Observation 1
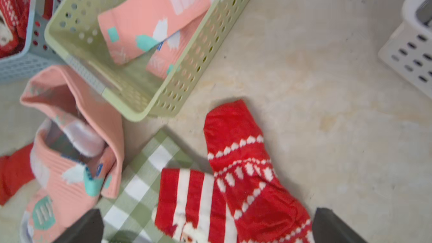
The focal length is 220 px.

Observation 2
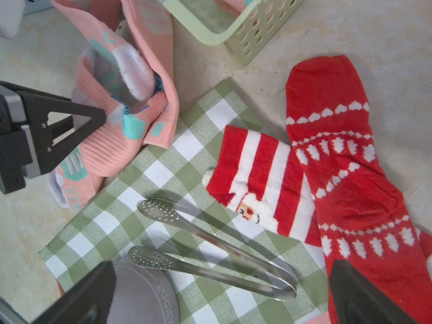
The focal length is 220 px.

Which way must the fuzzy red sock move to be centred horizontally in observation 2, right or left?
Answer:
Left.
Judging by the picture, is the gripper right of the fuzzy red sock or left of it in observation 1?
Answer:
Right.
